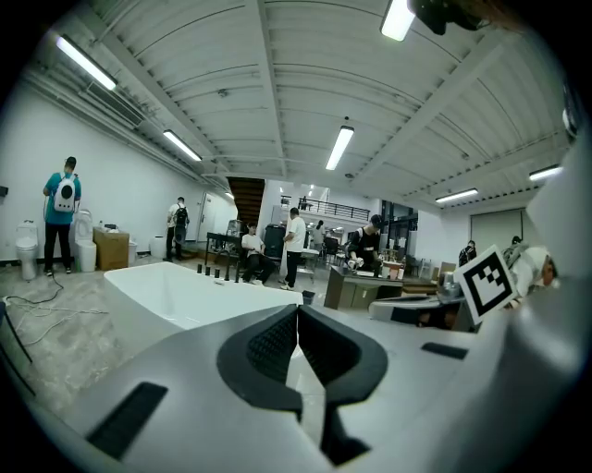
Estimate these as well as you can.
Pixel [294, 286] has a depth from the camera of 297.7 centimetres.
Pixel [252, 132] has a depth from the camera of 227.1 centimetres.
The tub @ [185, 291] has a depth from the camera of 111.7 centimetres.
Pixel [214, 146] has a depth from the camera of 272.0 centimetres.
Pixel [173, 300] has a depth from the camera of 109.7 centimetres.
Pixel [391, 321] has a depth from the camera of 14.6 centimetres.
